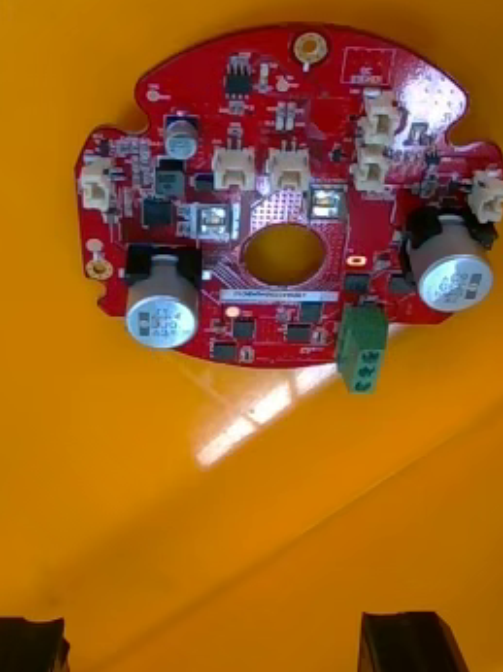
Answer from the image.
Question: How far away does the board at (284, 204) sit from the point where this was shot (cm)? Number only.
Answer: 16.4

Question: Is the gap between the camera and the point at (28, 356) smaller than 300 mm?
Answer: yes

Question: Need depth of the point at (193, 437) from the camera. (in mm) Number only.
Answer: 217

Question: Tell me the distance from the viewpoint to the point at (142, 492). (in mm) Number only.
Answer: 229

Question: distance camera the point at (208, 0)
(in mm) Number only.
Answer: 148

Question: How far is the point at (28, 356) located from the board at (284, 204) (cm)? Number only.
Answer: 8.1

